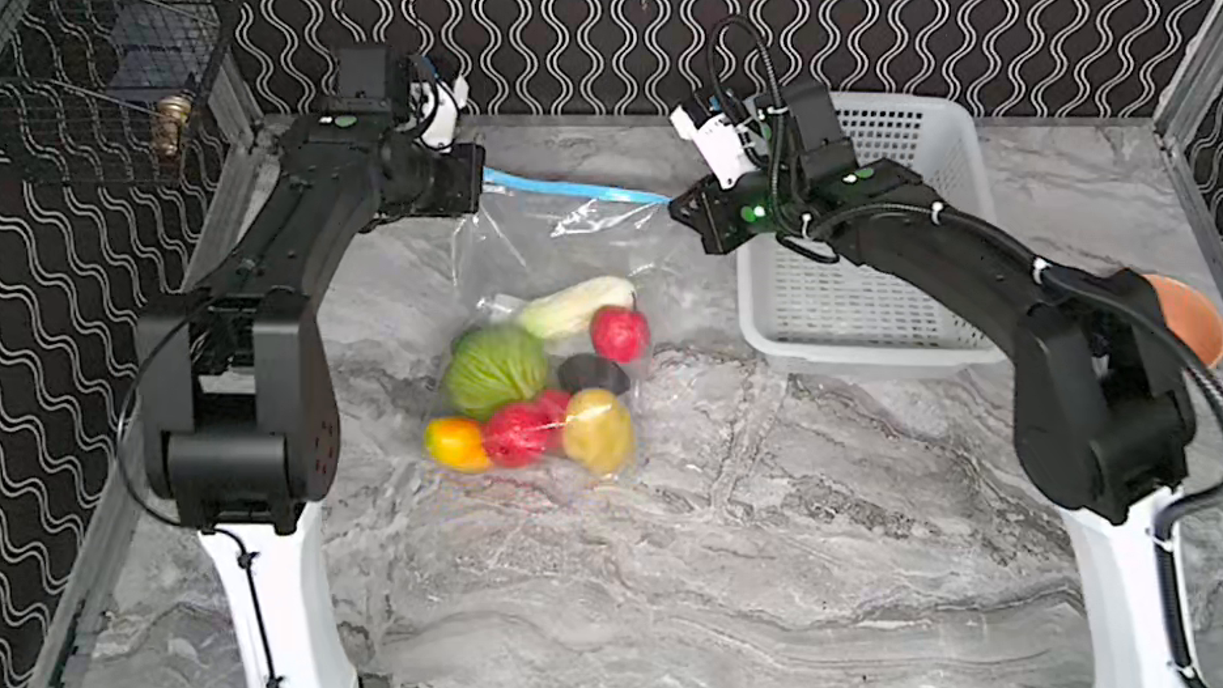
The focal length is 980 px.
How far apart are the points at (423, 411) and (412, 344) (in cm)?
7.4
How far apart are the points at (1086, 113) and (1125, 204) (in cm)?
15.3
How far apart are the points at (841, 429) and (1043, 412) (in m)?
0.403
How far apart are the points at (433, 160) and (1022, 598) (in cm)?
65.3
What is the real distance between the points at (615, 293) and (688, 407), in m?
0.136
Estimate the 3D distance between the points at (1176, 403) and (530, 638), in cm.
55.5
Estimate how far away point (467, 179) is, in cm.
88.1
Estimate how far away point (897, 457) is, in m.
0.950
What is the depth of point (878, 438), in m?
0.966
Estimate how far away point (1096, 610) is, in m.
0.645
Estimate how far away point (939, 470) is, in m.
0.942
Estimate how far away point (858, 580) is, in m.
0.878
